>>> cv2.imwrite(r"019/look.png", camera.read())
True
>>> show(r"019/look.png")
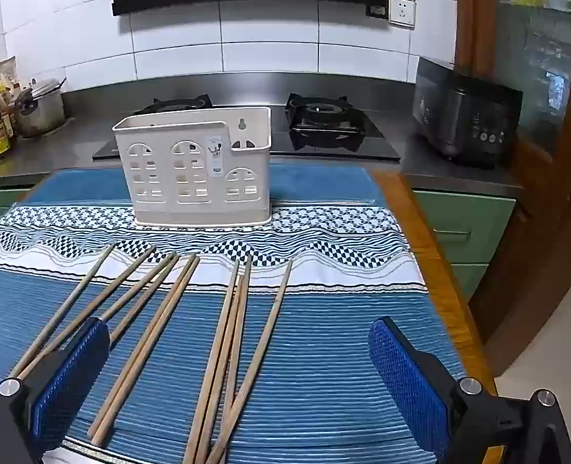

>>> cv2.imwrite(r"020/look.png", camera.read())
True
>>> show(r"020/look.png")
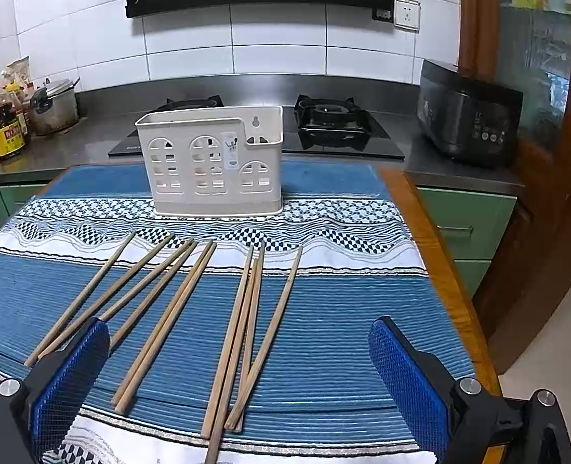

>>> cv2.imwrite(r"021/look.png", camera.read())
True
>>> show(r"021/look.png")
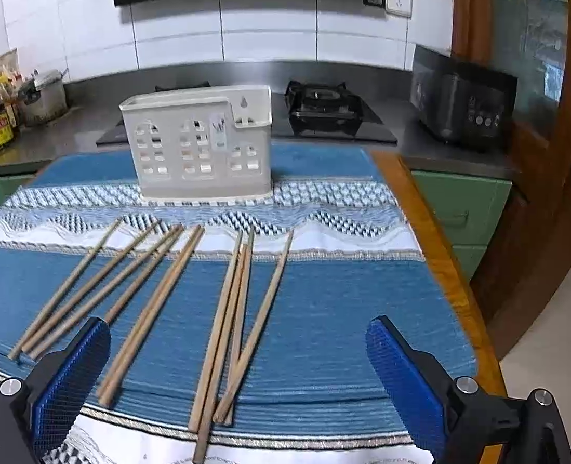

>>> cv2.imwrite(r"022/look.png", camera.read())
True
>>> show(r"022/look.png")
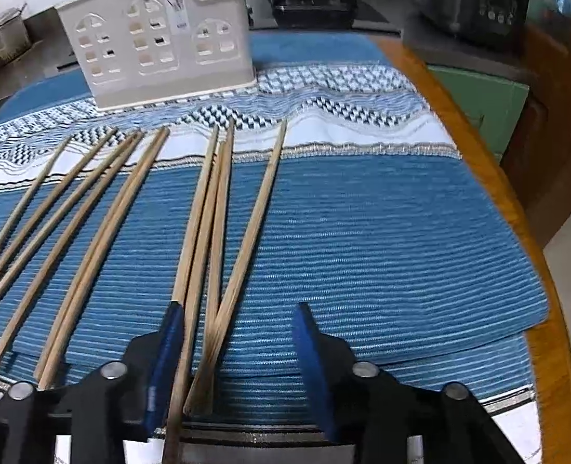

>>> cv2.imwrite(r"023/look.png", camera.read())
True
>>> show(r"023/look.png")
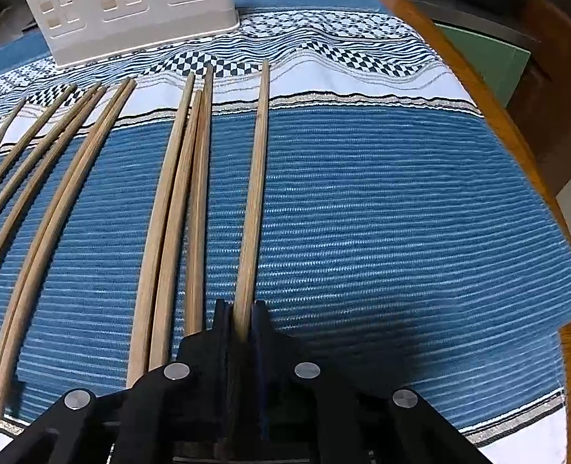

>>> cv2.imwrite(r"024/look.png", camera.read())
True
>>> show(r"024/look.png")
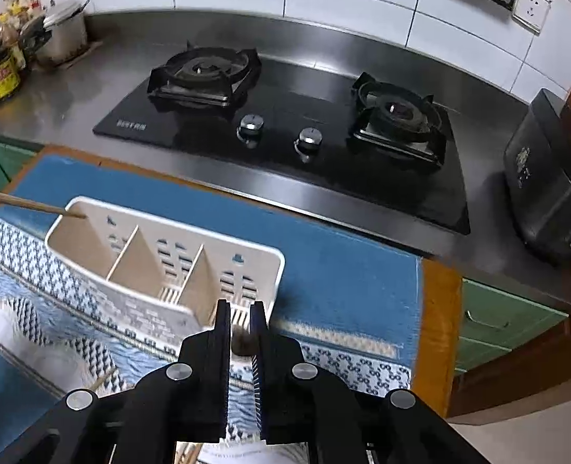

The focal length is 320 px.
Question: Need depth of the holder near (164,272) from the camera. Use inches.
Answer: Its depth is about 12.1 in.

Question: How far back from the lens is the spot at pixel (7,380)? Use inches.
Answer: Around 9.6 in.

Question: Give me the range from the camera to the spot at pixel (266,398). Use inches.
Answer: Roughly 2.9 in from the viewpoint.

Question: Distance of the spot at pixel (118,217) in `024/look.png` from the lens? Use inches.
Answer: Approximately 9.9 in.

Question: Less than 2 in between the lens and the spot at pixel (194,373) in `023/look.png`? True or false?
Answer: False.

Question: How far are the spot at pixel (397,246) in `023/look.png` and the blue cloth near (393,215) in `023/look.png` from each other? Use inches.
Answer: My estimate is 0.7 in.

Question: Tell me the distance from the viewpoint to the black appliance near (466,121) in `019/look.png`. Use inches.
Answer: Depth: 25.3 in.

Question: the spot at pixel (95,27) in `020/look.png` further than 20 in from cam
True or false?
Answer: True.

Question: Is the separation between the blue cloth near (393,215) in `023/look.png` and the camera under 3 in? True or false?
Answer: False.

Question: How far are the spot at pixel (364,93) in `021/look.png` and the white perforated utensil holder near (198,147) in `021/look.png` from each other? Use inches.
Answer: About 34.4 in, straight-line.

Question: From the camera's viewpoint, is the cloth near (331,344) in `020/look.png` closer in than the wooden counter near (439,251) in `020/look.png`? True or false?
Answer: True.

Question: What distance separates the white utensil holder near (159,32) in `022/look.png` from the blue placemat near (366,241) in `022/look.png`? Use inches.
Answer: About 10.4 in.

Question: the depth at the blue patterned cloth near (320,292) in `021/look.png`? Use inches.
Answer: 12.1 in or so.

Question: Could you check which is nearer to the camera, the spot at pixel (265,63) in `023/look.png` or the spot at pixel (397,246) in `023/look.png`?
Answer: Should be the spot at pixel (397,246) in `023/look.png`.

